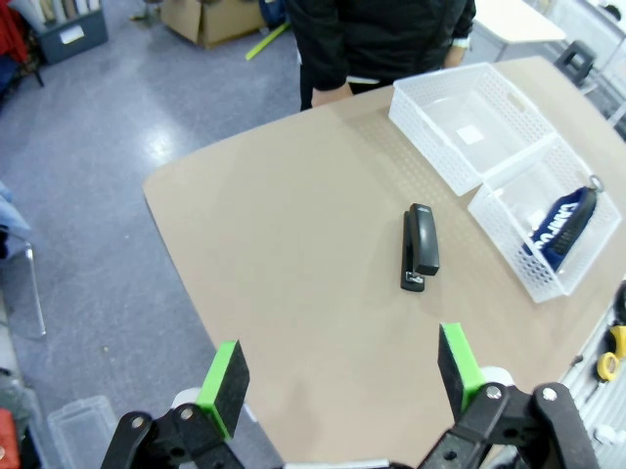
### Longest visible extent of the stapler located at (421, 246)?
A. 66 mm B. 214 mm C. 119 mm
C. 119 mm

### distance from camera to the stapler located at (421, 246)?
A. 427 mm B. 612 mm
A. 427 mm

